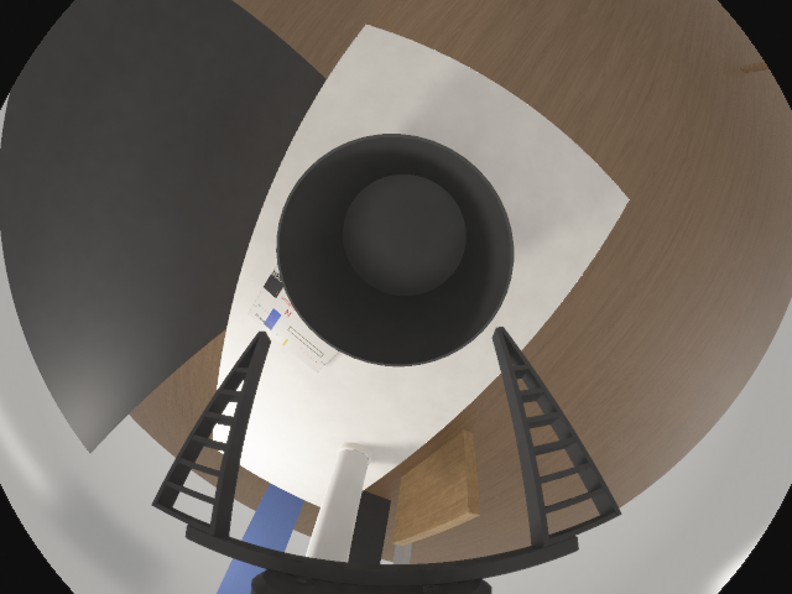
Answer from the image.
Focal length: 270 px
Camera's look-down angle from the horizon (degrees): 67
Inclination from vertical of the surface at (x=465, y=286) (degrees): 13
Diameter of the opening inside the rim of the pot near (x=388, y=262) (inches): 9.5
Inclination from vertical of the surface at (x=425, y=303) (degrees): 15
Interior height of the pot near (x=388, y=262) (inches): 6.0
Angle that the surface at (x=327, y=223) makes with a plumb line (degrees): 14
